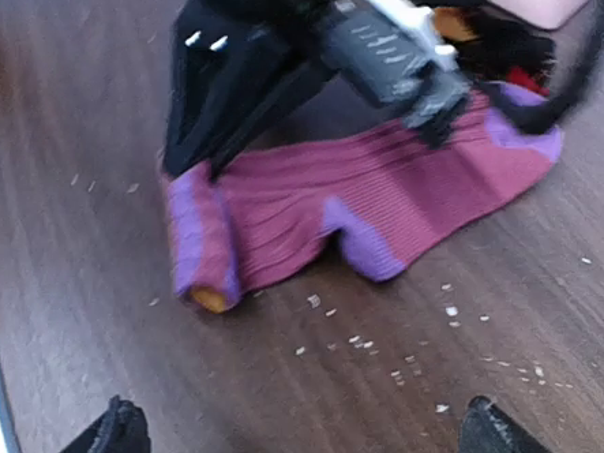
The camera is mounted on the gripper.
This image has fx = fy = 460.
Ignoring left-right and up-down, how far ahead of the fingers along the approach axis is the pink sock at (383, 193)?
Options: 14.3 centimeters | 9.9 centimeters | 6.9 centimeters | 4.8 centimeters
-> 14.3 centimeters
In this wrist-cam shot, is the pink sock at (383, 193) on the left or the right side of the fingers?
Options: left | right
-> right
